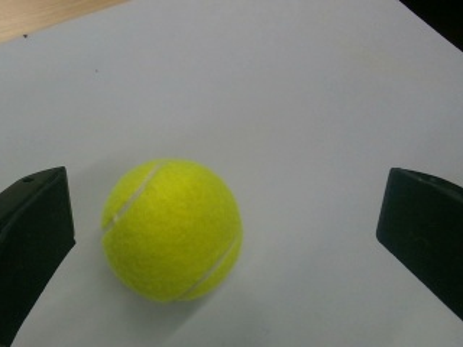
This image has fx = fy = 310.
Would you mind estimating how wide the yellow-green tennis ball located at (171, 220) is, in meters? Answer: 0.059
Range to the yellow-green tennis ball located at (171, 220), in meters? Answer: 0.121
